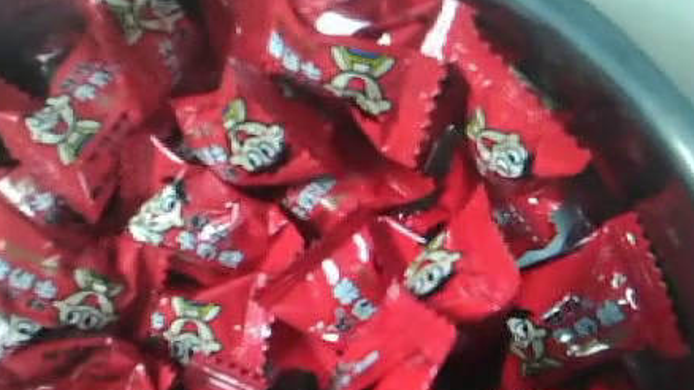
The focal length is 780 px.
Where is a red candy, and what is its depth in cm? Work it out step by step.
Position in the image: (593, 305)
Edge pixels: (510, 336), (662, 282)
Apparent size = sqrt((662 - 510)**2 + (336 - 282)**2) = 161 px
Physical size ~ 3.0 cm
Distance from the camera = focal length * physical size / apparent size = 780 * 3.0 / 161 = 14.5 cm
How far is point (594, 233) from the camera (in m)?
0.15
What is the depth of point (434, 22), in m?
0.13
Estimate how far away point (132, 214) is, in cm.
16.4
